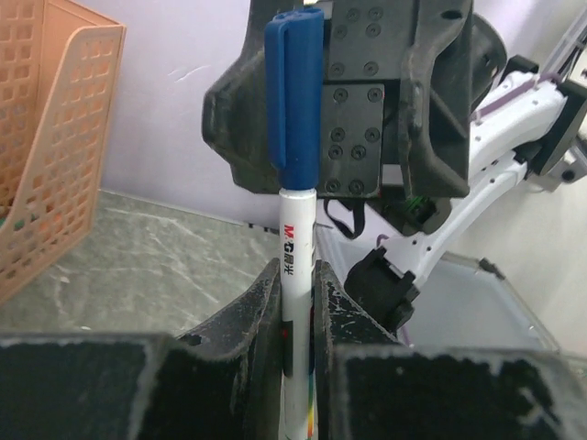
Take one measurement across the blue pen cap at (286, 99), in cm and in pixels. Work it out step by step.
Actual size ≈ 1.2 cm
Edge pixels: (267, 99), (320, 99)
Size in the image = 320 - 267 = 53 px
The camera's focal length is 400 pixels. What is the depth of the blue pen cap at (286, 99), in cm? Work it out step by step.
Distance from the camera = focal length * actual size / size in the image = 400 * 1.2 / 53 = 9.1 cm
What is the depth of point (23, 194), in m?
0.360
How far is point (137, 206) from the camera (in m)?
0.614
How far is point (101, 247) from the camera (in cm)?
51.4
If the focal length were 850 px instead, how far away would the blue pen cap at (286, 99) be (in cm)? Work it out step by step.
Distance from the camera = focal length * actual size / size in the image = 850 * 1.2 / 53 = 19.2 cm
